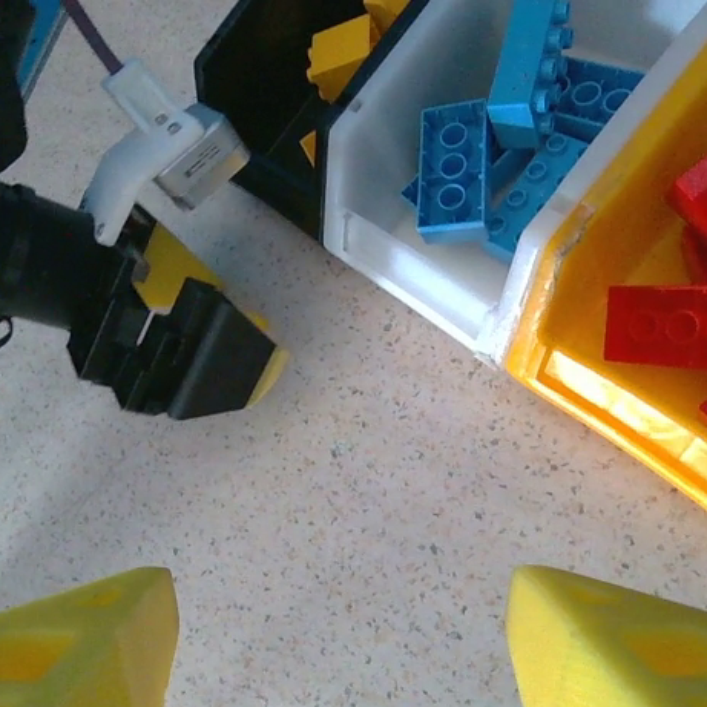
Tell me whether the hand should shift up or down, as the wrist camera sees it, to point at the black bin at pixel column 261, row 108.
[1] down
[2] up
2
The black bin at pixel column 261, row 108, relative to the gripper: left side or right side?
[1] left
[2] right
1
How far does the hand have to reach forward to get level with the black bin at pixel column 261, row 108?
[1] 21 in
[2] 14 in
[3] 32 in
2
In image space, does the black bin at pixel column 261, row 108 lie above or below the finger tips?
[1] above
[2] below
1
